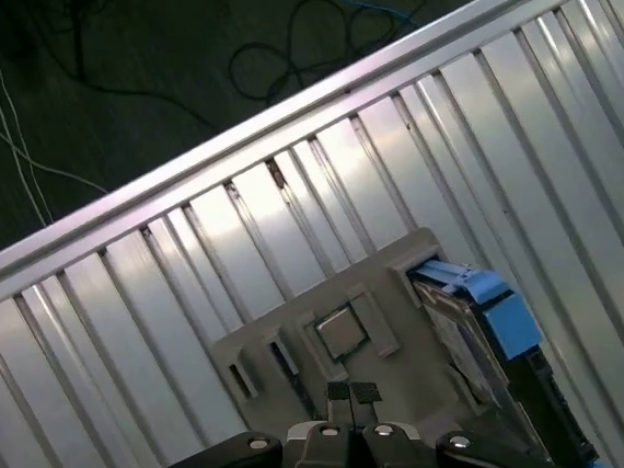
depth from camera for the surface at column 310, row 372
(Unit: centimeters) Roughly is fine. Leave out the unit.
36
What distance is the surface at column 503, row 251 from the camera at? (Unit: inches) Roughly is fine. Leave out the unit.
15
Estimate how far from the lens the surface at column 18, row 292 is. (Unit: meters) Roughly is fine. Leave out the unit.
0.37
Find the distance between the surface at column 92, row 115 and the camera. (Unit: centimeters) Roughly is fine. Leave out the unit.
121
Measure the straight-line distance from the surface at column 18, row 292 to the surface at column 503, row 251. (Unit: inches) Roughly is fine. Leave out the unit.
16
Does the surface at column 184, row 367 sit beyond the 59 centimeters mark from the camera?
No
